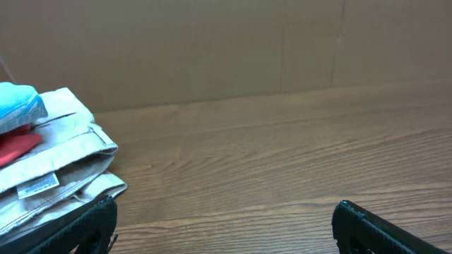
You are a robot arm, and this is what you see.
Question: What distance along the pointing axis separates the jaws from the small white label at (44,183), in millimetres?
Answer: Moving straight along its axis, the tool tip reaches the level of the small white label at (44,183) after 134 millimeters.

Question: Which way is the small white label at (44,183) from the gripper, left or right?
Answer: In the photo, the small white label at (44,183) is found to the left of the gripper.

Question: Moving forward 80 millimeters along where it's aimed, does the hand stay short of the blue fabric at (22,108)?
Answer: yes

Question: Do you need to move left to be aligned with the blue fabric at (22,108)?
Answer: yes

